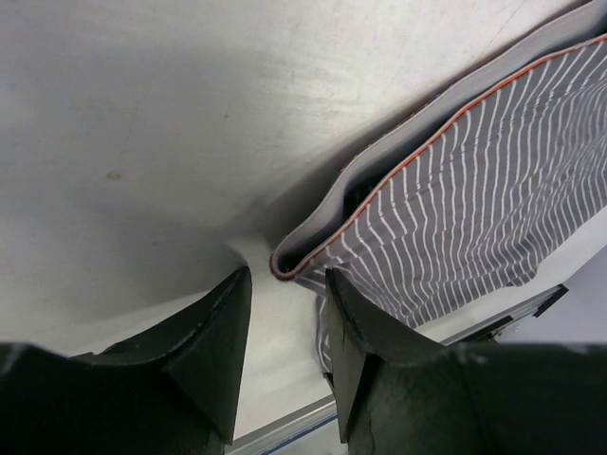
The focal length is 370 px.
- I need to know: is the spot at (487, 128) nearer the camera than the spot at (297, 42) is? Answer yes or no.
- no
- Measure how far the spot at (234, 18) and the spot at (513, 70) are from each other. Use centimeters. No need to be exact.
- 11 cm
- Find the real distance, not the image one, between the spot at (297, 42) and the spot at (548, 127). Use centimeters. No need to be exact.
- 15 cm
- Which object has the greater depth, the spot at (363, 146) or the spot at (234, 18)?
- the spot at (363, 146)
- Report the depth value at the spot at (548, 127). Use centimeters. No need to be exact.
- 18 cm
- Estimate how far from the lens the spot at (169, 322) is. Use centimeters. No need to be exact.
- 9 cm
